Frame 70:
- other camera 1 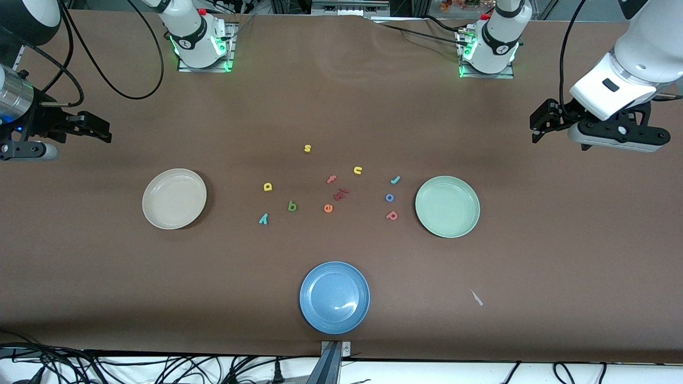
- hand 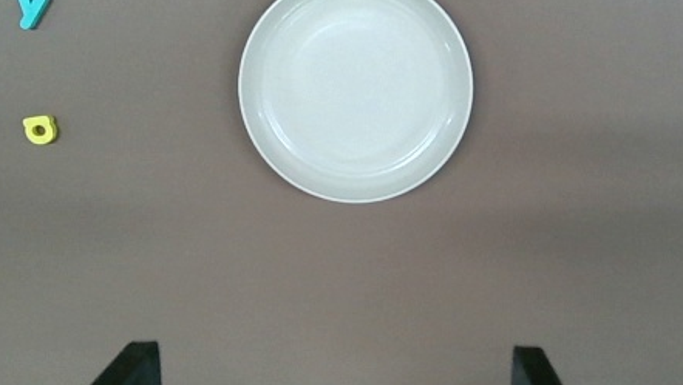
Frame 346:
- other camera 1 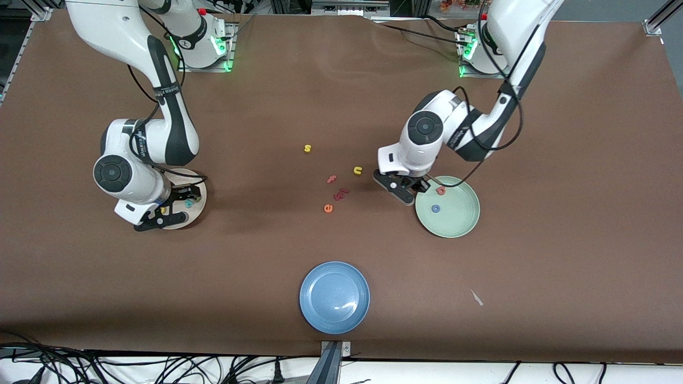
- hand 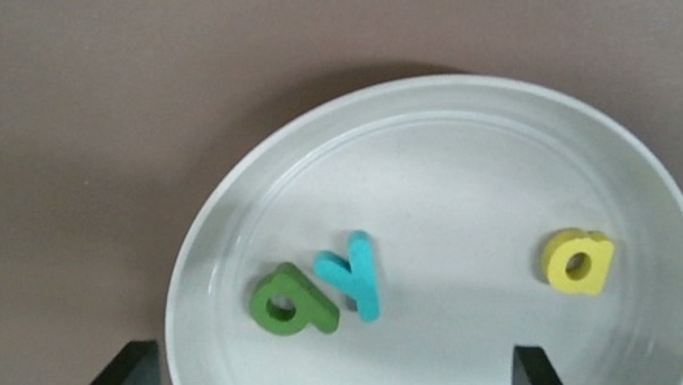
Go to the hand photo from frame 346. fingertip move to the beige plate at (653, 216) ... Right 4.4 inches, up 1.0 inches, forward 2.2 inches
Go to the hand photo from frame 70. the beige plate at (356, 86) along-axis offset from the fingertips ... 14.7 inches
